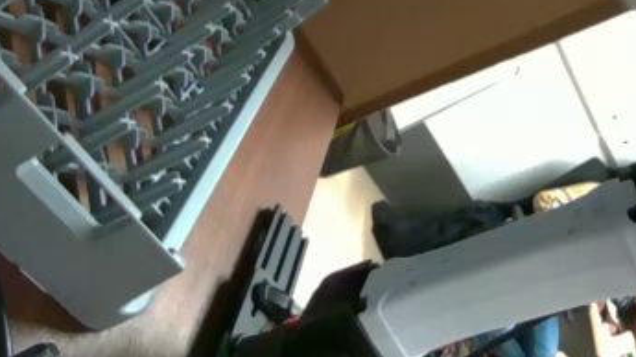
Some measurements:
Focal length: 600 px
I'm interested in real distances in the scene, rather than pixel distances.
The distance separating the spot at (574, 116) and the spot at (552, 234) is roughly 234 cm.
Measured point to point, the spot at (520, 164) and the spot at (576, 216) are 243 cm apart.
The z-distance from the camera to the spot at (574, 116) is 248 cm.
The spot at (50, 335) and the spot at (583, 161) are 256 cm apart.
